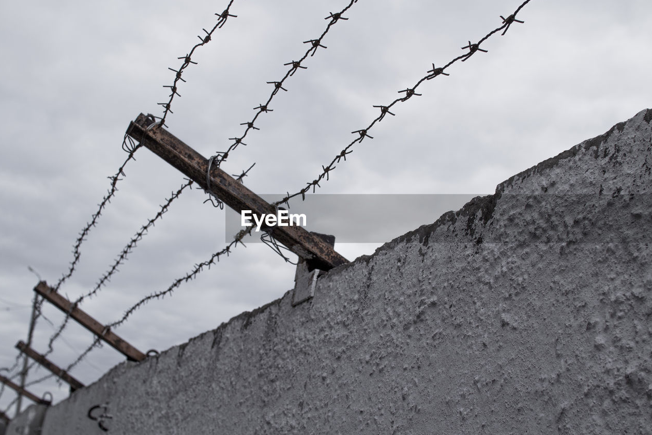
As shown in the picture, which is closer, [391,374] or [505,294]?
[505,294]

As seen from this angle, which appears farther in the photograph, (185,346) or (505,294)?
(185,346)

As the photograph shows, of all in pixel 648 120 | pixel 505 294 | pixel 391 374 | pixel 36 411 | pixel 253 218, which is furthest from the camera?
pixel 36 411

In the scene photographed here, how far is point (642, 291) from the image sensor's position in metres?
1.06

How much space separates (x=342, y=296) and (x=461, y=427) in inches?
28.9

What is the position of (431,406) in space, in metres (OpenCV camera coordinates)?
(0.27, 0.48, 1.44)

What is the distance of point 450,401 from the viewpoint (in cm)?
139

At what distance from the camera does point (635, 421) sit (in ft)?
3.32

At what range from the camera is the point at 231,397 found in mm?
2473

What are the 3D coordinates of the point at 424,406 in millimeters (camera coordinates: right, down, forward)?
(255, 487, 1464)

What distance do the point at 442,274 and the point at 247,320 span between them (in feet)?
4.30

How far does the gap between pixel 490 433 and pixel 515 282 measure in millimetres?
342

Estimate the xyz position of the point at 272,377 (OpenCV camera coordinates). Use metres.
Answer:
(-0.21, 0.63, 2.22)

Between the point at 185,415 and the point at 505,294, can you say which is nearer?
the point at 505,294

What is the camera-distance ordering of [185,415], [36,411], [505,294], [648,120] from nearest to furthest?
[648,120] < [505,294] < [185,415] < [36,411]

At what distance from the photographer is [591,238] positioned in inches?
46.5

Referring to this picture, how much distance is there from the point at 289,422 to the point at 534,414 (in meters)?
1.05

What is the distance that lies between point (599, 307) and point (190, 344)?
2419 millimetres

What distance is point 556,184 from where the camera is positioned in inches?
50.4

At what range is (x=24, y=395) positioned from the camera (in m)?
8.25

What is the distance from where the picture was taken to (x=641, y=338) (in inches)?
41.1

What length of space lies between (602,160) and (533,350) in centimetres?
43

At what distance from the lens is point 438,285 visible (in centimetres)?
155
